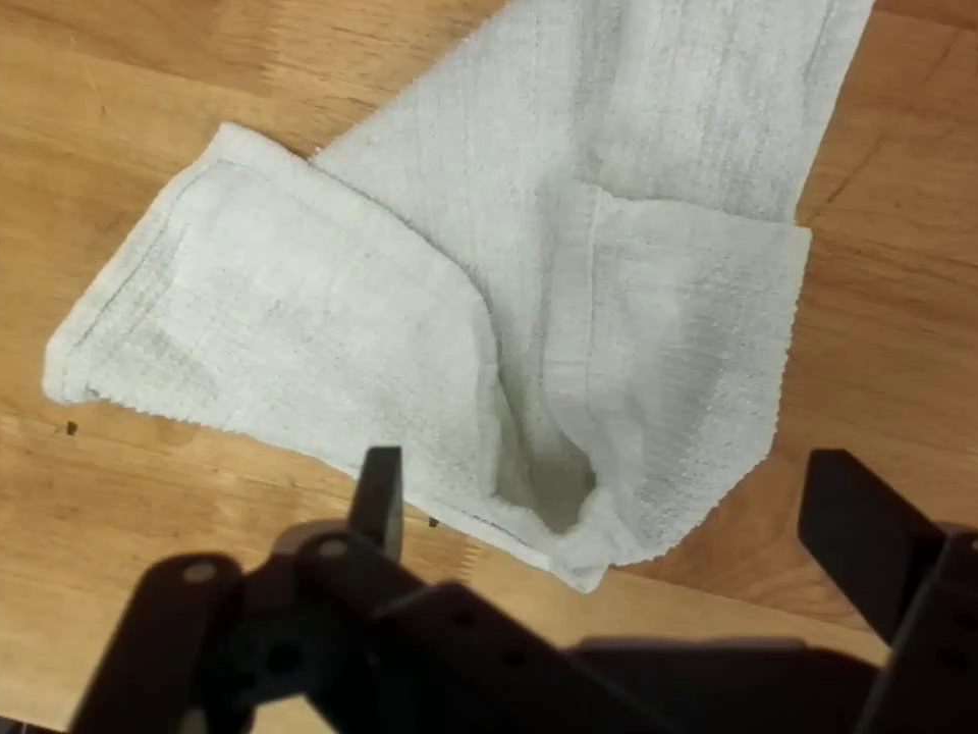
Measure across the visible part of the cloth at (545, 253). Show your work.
Actual size ≈ 22.5 cm
Edges: (184, 171), (794, 310)
Apparent size = sqrt((794 - 184)^2 + (310 - 171)^2) = 626 px
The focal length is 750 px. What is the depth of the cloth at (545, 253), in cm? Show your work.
Depth = focal length * actual size / apparent size = 750 * 22.5 / 626 = 27.0 cm
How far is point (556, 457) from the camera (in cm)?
29.1
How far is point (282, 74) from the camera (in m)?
0.282
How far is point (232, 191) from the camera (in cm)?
28.0
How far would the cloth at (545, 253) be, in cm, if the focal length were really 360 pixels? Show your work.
Depth = focal length * actual size / apparent size = 360 * 22.5 / 626 = 12.9 cm
